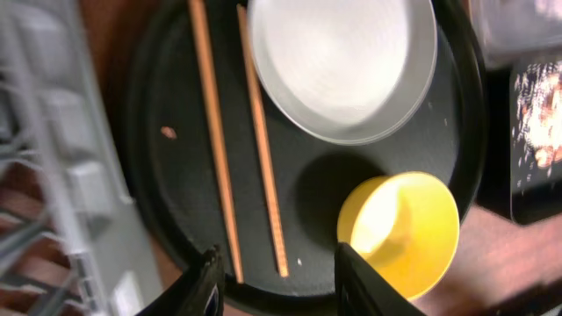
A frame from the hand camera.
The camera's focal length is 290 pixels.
[request] Distance the end effector must still advance to draw level with the yellow bowl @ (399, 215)?
[reply] 17.8 cm
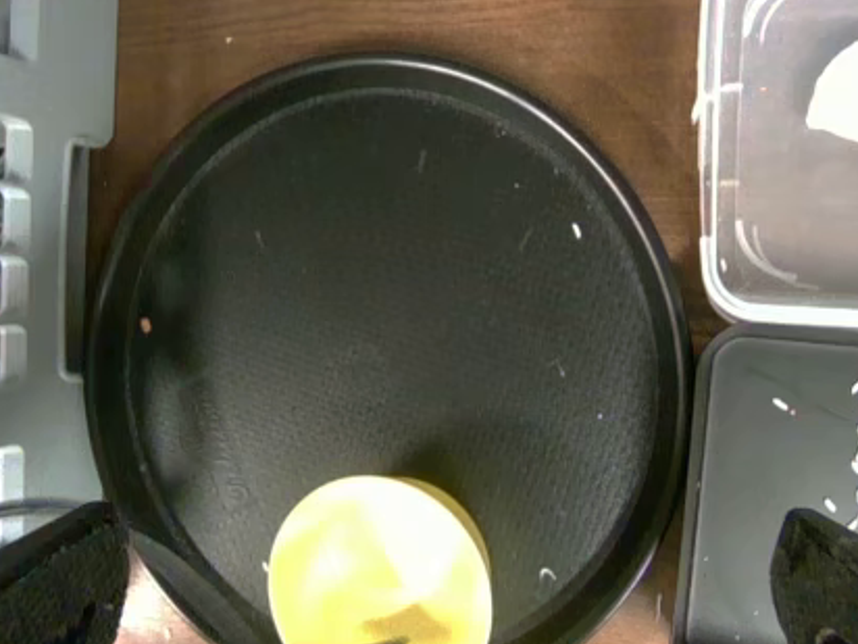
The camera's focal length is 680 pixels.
[request] Distance the end effector must still advance to draw level with the yellow bowl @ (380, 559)?
[reply] 21.2 cm
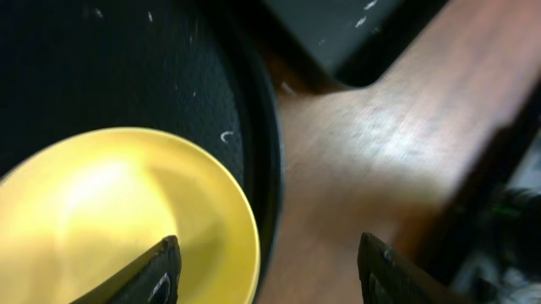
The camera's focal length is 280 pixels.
[request] Distance the end effector must still advance to draw level with the yellow bowl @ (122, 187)?
[reply] 5.9 cm
